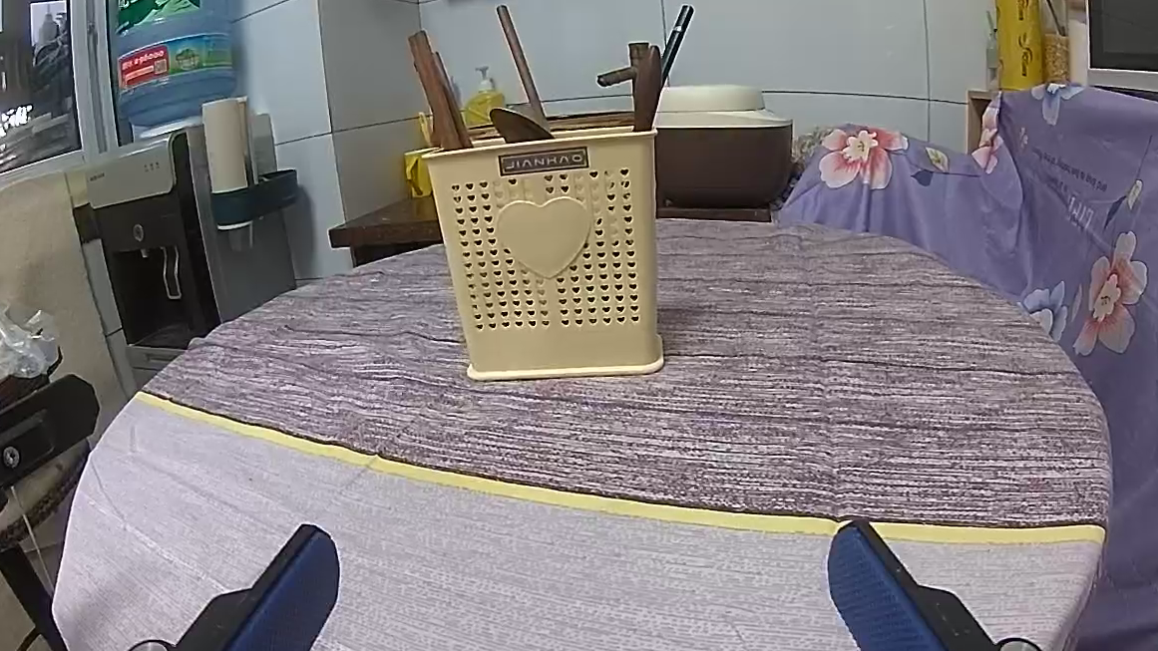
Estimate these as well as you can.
What's the camera's distance to the beige perforated utensil holder (centimetres)? Write numbers in words.

Thirty-six centimetres

Do you know how wide the beige perforated utensil holder is (centimetres)? Write numbers in words.

Thirteen centimetres

